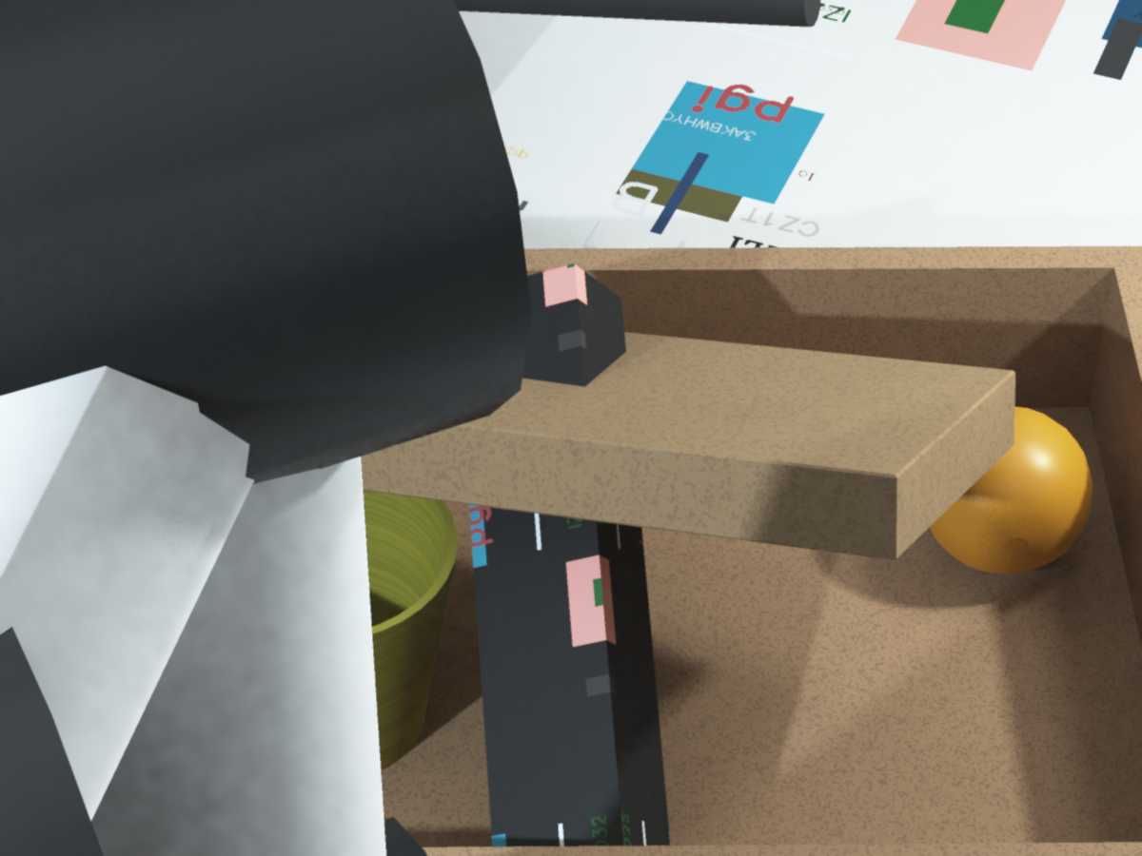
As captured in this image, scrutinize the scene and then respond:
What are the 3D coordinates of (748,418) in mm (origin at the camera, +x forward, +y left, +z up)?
(893, -57, 3)

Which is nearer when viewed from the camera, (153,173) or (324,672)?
(153,173)

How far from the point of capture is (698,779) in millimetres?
965

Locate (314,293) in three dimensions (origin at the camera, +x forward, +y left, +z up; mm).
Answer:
(484, 44, 23)

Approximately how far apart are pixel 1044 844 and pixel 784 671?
168 mm

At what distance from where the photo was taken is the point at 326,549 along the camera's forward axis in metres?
0.550

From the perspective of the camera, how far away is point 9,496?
463 millimetres

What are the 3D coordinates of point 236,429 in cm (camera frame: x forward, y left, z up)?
(49.4, 5.9, 0.0)

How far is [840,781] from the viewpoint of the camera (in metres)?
0.965

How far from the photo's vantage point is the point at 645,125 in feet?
4.080

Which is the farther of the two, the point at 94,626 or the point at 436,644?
the point at 436,644

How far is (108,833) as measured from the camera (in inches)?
22.96

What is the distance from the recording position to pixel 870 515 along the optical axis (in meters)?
0.841

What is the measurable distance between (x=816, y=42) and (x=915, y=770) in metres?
0.438

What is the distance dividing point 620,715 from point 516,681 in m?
0.038

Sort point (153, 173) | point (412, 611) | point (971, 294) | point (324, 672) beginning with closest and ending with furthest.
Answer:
1. point (153, 173)
2. point (324, 672)
3. point (412, 611)
4. point (971, 294)

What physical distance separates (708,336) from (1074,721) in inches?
8.18

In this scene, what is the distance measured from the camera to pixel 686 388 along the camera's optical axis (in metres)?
0.926

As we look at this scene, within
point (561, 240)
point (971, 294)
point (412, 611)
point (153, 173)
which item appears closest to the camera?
point (153, 173)

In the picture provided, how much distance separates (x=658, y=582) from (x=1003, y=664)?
130 millimetres

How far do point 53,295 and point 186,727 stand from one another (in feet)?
0.406

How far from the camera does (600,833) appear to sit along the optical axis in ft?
2.898

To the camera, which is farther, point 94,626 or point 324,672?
point 324,672
